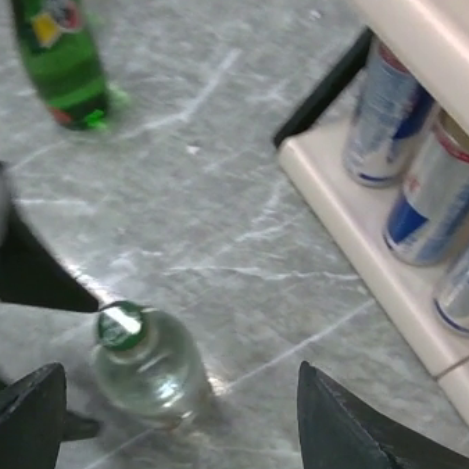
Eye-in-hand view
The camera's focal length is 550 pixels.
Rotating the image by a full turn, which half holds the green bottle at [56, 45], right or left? left
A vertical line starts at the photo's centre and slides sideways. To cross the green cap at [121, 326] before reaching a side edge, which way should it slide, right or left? left
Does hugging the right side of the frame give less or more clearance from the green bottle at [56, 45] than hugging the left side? more
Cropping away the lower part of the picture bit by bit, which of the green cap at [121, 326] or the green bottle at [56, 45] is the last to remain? the green bottle
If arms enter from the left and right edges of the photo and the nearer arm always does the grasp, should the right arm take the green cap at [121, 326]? no
